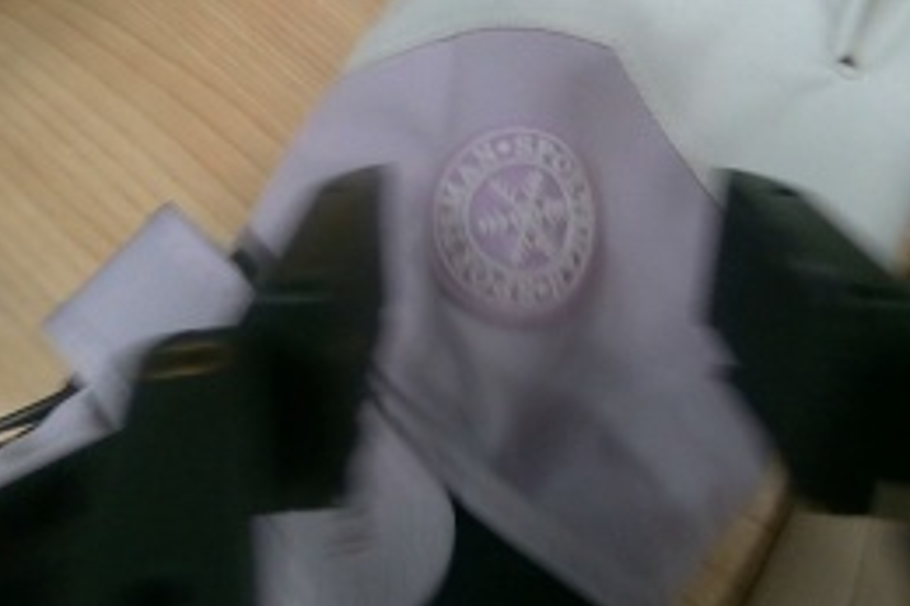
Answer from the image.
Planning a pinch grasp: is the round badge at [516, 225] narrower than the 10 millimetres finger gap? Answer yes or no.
No

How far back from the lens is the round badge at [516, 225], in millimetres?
93 millimetres

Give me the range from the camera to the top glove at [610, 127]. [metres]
0.099 metres

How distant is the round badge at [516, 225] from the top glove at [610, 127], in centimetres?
1.8 centimetres

